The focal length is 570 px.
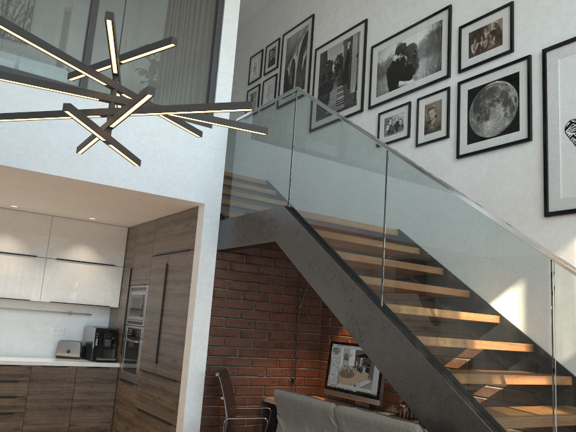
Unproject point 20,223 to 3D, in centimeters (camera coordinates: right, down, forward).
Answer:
(-288, 8, 613)

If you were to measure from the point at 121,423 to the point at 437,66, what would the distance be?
467 centimetres

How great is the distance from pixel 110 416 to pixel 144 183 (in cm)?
289

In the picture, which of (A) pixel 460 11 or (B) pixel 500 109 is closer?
(B) pixel 500 109

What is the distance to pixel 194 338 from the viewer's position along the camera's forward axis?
487 centimetres

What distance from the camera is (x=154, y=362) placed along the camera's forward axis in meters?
5.46

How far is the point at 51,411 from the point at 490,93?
16.9 feet

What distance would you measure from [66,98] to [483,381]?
3652 millimetres

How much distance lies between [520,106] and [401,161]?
1319mm

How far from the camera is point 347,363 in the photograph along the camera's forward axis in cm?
496

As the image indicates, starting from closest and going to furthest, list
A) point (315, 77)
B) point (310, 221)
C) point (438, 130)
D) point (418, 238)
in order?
point (418, 238) → point (310, 221) → point (438, 130) → point (315, 77)

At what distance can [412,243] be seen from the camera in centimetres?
317

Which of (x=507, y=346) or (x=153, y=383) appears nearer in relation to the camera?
(x=507, y=346)

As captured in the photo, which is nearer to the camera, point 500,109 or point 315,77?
point 500,109

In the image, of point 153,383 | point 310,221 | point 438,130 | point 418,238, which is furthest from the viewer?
point 153,383

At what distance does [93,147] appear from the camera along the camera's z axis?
4.58m

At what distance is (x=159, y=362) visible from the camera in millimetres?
5359

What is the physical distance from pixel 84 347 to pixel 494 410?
5.16 metres

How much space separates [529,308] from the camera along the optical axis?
99.5 inches

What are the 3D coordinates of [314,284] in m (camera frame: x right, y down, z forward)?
(0.17, 0.45, 3.80)

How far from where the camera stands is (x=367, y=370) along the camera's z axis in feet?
15.5

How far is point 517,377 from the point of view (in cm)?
252

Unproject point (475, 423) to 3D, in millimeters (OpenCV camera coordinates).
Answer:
(850, 940, 2606)
